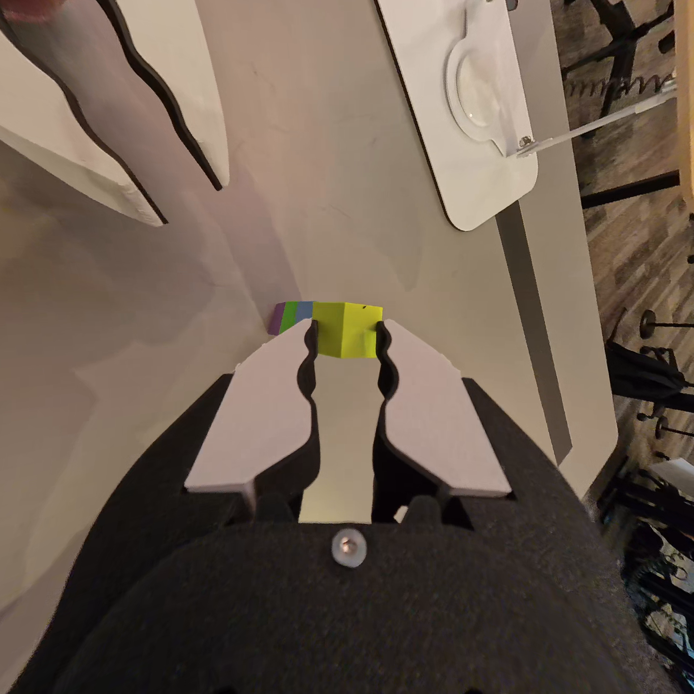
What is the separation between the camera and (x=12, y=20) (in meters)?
0.14

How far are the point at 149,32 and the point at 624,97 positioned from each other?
115.99 inches

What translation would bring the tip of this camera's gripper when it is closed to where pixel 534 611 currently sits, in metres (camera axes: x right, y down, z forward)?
(0.027, 0.049, -0.100)

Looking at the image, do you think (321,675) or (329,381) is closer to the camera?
(321,675)

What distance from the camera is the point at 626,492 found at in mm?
2369

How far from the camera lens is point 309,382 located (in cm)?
10.5

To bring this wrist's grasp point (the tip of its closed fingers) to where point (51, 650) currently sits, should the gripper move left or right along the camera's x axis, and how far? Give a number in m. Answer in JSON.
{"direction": "left", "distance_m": 0.043}

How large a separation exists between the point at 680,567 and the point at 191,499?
494.0cm

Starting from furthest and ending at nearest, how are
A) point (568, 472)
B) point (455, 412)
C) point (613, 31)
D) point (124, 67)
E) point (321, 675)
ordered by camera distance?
point (613, 31) → point (568, 472) → point (124, 67) → point (455, 412) → point (321, 675)

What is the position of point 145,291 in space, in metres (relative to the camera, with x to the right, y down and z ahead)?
(-0.124, -0.034, 0.179)

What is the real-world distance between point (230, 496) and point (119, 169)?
4.33 inches

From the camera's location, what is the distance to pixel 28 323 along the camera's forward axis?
0.511ft

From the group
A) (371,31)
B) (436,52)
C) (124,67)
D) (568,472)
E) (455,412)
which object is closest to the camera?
(455,412)

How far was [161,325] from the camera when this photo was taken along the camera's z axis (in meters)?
0.18

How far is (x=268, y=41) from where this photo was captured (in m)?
0.20

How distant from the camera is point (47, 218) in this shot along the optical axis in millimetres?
155

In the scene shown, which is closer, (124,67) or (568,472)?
(124,67)

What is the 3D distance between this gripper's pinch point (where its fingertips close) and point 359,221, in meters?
0.14

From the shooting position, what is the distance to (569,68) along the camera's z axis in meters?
1.41

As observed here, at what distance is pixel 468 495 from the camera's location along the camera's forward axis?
0.06 metres

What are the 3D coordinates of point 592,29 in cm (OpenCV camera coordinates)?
(135.9, -175.7, 161.1)

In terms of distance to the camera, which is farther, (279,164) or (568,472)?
(568,472)

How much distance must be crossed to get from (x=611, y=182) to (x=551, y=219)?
230.7 centimetres

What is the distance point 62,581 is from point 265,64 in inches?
13.85

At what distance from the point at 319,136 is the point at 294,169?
3.5cm

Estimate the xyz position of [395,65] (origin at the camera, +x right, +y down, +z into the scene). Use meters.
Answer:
(0.041, -0.238, 0.246)

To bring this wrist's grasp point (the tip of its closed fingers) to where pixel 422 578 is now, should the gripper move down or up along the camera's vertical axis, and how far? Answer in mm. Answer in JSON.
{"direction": "down", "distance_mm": 47}
